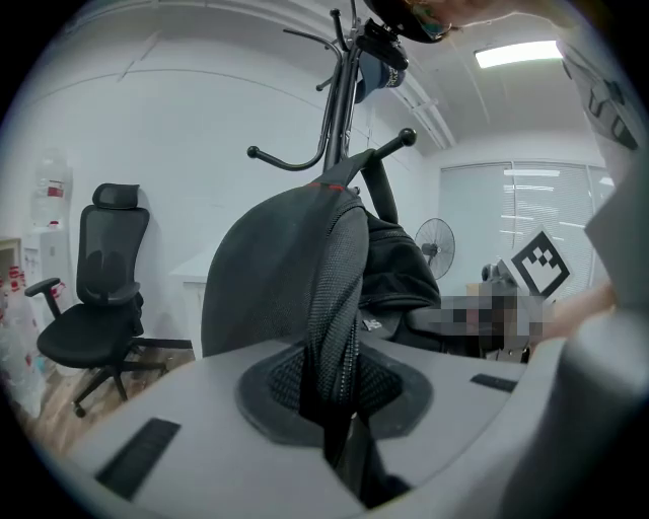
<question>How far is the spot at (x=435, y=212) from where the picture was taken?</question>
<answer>It's about 1.96 meters away.</answer>
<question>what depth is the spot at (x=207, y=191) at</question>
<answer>Its depth is about 0.80 meters.</answer>
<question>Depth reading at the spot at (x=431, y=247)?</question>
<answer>The spot at (x=431, y=247) sits about 1.68 meters away.</answer>
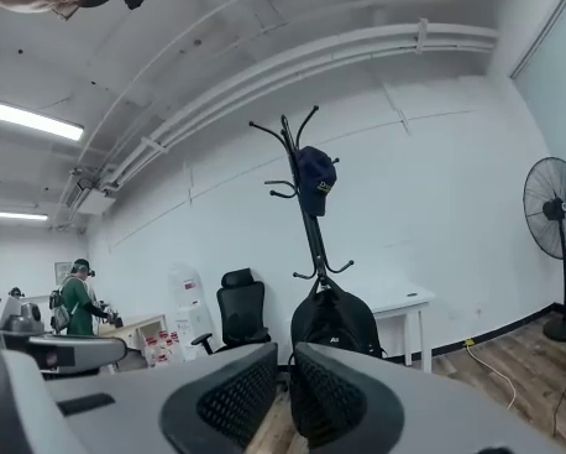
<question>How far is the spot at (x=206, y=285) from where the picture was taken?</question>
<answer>It's about 2.01 meters away.</answer>
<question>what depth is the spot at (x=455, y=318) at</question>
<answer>Its depth is about 1.09 meters.</answer>
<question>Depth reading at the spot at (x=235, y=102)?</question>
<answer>The spot at (x=235, y=102) sits about 1.72 meters away.</answer>
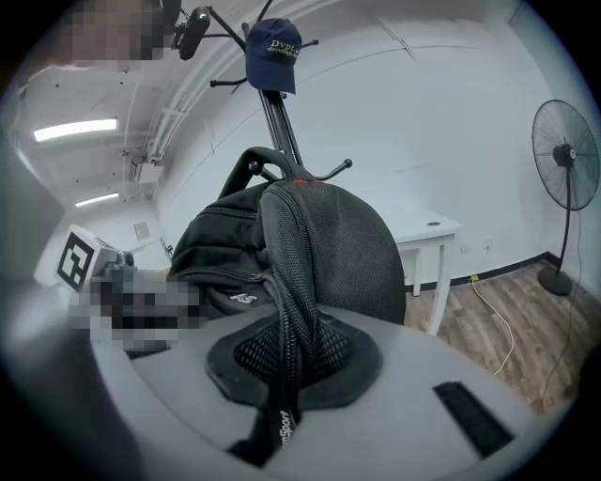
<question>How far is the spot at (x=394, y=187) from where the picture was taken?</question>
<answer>It's about 0.93 meters away.</answer>
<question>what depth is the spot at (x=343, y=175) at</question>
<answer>Its depth is about 1.08 meters.</answer>
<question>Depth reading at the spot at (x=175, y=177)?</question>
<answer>The spot at (x=175, y=177) sits about 2.40 meters away.</answer>
